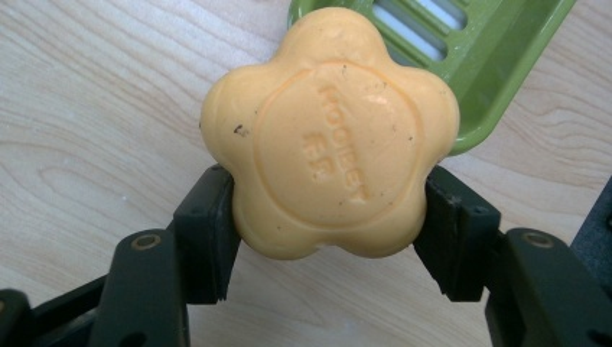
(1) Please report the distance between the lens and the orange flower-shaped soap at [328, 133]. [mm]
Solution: 69 mm
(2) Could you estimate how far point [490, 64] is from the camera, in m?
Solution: 0.144 m
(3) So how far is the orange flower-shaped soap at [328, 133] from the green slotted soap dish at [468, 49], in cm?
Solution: 12.5 cm
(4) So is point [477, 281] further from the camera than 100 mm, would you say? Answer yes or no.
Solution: no
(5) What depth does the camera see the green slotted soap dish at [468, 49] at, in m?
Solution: 0.154 m
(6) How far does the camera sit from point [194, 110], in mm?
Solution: 145 mm
